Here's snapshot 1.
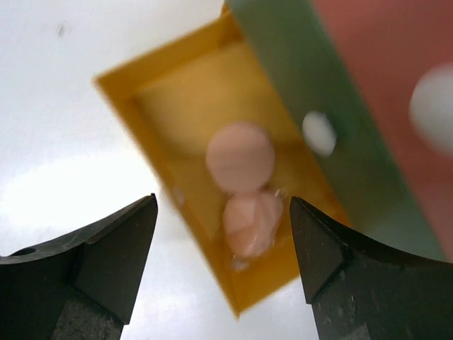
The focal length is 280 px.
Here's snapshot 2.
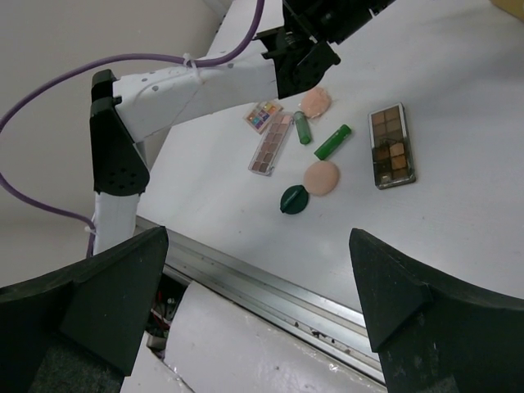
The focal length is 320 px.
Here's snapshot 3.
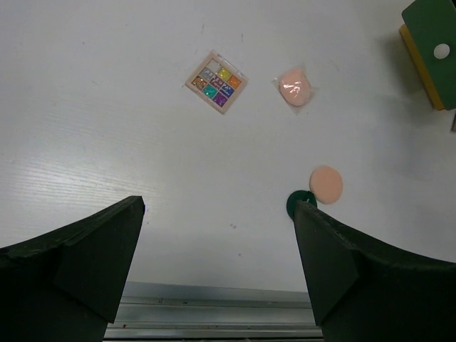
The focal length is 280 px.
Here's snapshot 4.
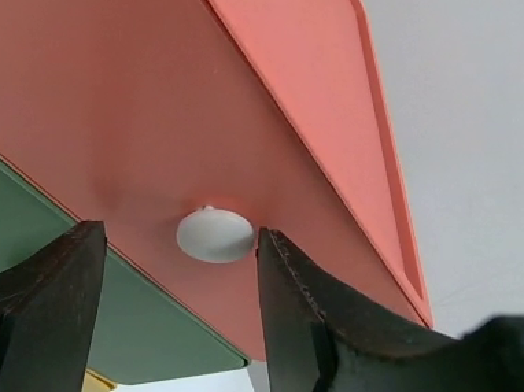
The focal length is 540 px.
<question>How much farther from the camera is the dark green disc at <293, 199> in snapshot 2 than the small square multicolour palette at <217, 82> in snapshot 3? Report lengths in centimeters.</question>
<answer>10.5 cm</answer>
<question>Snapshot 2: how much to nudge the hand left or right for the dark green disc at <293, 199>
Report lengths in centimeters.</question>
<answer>4.3 cm to the right</answer>
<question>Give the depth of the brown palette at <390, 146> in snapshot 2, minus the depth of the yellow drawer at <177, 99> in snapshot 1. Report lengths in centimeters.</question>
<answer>22.2 cm</answer>
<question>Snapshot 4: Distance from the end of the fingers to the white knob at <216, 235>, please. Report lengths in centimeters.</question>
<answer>1.1 cm</answer>
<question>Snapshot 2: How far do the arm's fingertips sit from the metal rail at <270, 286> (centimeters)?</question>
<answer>37.6 cm</answer>
